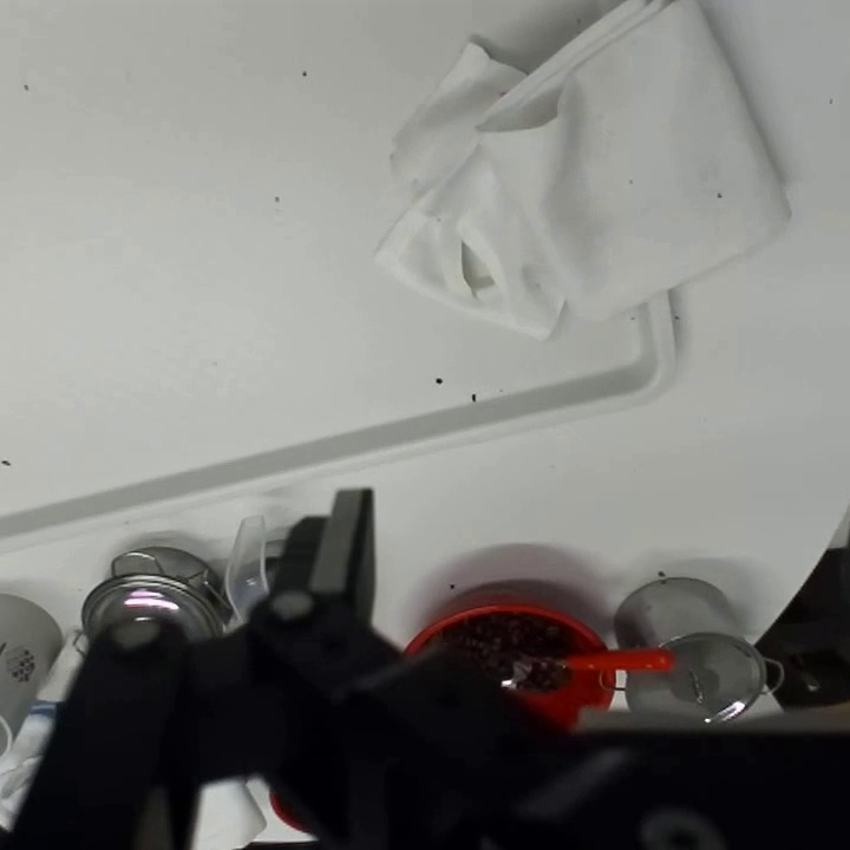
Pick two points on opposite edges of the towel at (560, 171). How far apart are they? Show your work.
Real span ≈ 20.5 cm
Edges: (393, 223), (756, 112)
Span in pixels = √((756 - 393)² + (223 - 112)²) = 380 px
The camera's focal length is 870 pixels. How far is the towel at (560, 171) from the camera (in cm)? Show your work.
Distance = focal length × real span / span in pixels = 870 × 20.5 / 380 = 46.9 cm
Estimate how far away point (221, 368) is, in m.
0.559
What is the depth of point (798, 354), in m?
0.567
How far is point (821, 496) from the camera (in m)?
0.626
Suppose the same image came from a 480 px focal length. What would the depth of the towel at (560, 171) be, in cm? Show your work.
Distance = focal length × real span / span in pixels = 480 × 20.5 / 380 = 25.9 cm
